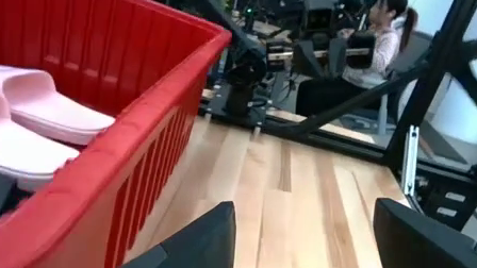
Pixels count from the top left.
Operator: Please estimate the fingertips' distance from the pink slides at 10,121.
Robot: around 0.449 metres
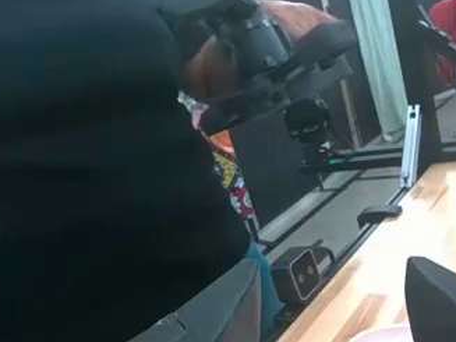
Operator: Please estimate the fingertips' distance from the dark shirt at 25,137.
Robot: around 0.349 metres
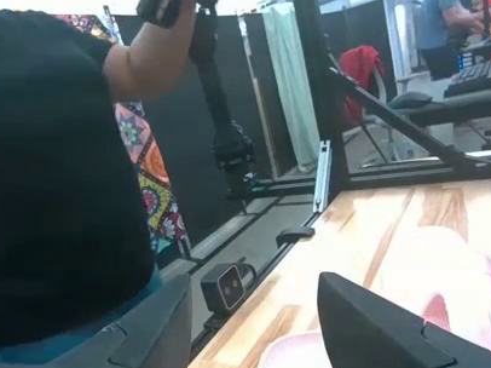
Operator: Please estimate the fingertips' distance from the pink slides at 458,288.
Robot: around 0.215 metres
